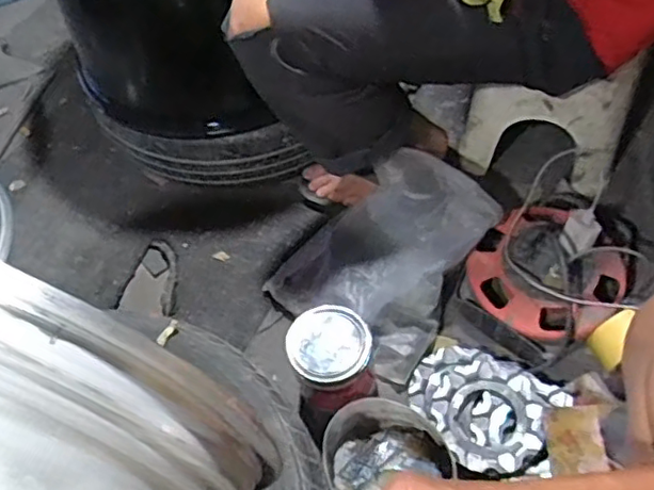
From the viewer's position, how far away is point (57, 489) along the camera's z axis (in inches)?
15.18

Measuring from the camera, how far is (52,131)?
1204mm

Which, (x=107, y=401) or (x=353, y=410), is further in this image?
(x=353, y=410)

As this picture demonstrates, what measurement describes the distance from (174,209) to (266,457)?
0.671 meters

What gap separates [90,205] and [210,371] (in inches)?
19.91

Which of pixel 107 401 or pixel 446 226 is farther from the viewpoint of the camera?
pixel 446 226

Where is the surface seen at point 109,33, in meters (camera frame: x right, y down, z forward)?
(-0.321, -0.312, 0.953)

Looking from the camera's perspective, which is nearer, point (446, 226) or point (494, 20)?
point (494, 20)

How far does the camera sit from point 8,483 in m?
0.370

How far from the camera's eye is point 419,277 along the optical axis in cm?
86.7

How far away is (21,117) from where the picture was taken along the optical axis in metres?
1.235

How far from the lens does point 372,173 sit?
1016 millimetres

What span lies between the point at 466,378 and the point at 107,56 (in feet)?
2.338

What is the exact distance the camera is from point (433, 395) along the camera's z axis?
0.845 metres

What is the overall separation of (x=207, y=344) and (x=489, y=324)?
0.373 m

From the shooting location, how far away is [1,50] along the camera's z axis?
132.5 cm

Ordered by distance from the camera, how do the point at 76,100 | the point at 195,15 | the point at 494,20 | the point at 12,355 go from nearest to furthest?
the point at 12,355, the point at 494,20, the point at 195,15, the point at 76,100

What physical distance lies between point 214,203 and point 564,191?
0.571m

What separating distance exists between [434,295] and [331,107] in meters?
0.285

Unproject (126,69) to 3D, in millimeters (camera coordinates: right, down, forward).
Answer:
(-312, -273, 1005)

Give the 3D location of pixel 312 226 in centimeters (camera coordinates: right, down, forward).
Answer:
(-2.4, -3.0, 103.2)

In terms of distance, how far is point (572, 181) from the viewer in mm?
998

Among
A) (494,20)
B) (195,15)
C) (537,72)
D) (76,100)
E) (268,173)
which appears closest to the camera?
(494,20)
